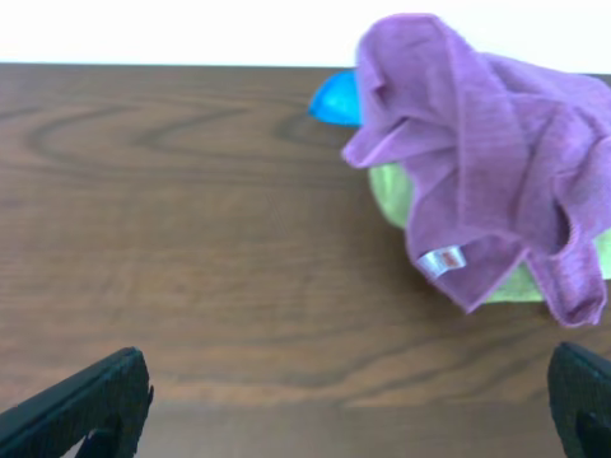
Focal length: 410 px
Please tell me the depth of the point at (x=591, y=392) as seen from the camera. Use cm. 7.2
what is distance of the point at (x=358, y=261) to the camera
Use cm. 34.9
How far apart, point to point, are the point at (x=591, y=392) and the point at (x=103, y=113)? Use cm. 46.2
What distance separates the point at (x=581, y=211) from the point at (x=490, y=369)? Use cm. 13.9
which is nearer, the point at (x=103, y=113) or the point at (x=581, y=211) point at (x=581, y=211)
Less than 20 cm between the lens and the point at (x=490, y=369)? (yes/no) No
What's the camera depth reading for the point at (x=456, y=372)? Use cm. 30.6
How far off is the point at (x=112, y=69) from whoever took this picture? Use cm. 45.8
